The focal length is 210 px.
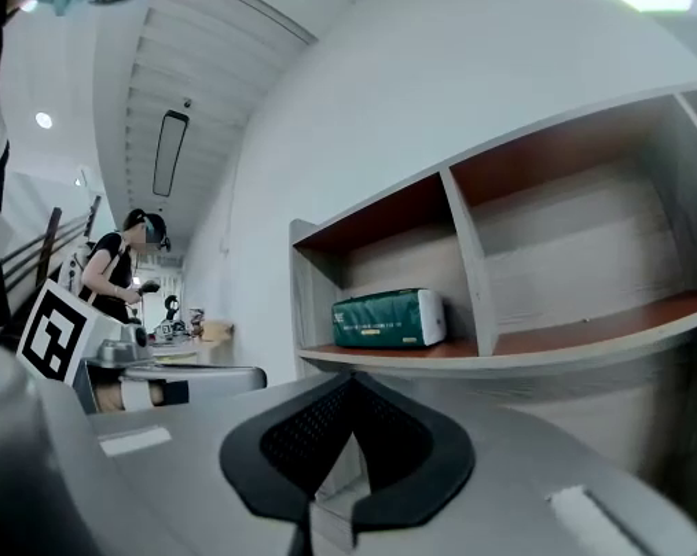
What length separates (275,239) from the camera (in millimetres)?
737

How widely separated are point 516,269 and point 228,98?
215.7 centimetres

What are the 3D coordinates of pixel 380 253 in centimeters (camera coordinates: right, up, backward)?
(6.5, 5.1, -41.9)

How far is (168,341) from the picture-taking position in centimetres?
82.2

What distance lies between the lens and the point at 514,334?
0.23 meters

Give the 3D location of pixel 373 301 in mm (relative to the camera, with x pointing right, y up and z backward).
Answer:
(35, -33, -292)

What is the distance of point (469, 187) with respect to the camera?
23.8 cm

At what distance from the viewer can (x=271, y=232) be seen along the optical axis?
30.17 inches

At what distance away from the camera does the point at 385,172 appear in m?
0.42

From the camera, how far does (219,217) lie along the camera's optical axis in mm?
1504

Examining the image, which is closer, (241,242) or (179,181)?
(241,242)

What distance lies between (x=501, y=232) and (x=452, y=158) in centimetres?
14.8

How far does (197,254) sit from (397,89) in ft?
8.64

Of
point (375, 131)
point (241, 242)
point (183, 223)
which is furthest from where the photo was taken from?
point (183, 223)

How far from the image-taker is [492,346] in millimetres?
174

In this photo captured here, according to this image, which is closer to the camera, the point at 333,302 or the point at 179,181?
the point at 333,302

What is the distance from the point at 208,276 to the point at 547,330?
197.8 centimetres

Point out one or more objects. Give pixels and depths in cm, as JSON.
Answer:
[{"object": "pack", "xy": [388, 319], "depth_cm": 27.1}]
